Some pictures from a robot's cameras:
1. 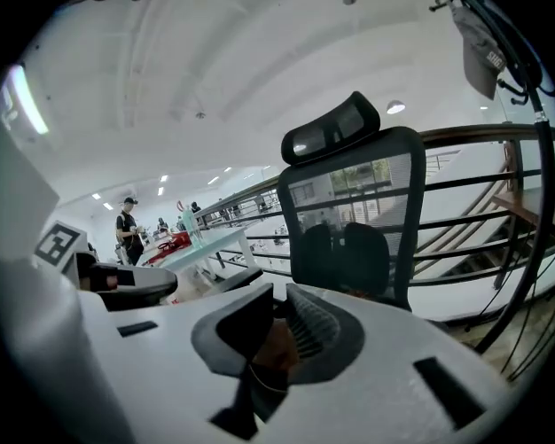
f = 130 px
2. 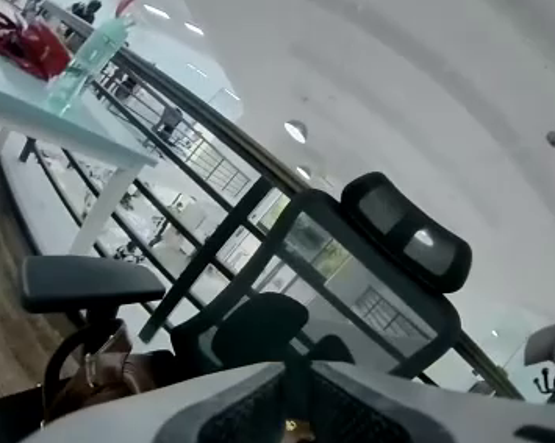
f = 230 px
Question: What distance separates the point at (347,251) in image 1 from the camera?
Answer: 0.38 m

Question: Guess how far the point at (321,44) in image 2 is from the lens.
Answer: 3.31 m

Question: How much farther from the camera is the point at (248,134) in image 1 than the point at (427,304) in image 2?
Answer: 3.38 m

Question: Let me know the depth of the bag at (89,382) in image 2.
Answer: 0.19 m

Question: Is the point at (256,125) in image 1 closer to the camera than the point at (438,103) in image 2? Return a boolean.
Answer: false

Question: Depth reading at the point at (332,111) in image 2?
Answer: 4.39 m

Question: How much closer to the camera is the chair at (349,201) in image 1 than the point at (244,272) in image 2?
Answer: 0.17 m

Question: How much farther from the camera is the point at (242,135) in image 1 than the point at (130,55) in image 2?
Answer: 2.82 m

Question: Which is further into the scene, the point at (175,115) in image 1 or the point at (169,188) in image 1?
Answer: the point at (169,188) in image 1

